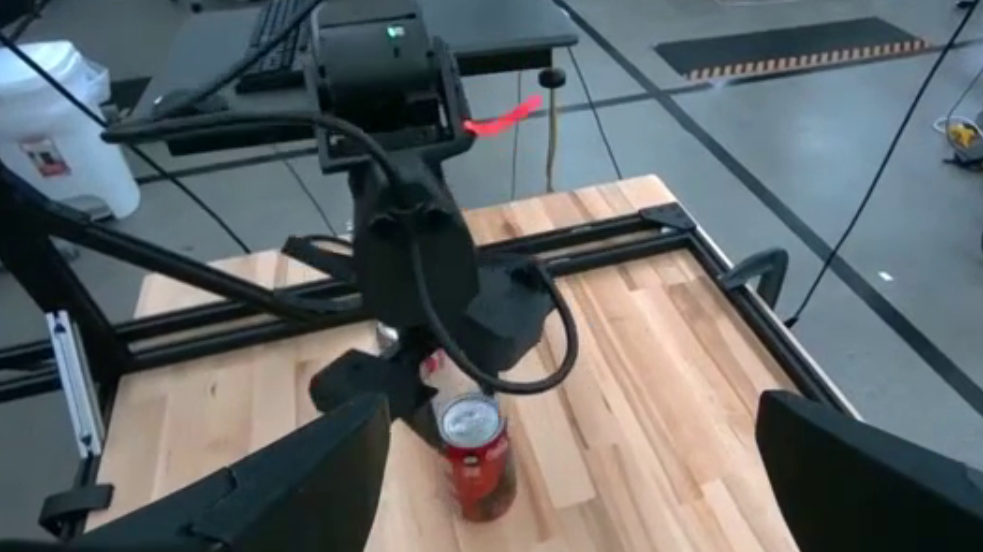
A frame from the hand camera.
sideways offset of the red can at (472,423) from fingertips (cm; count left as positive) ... 5
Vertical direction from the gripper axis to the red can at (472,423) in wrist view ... down
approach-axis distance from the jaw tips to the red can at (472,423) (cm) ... 33
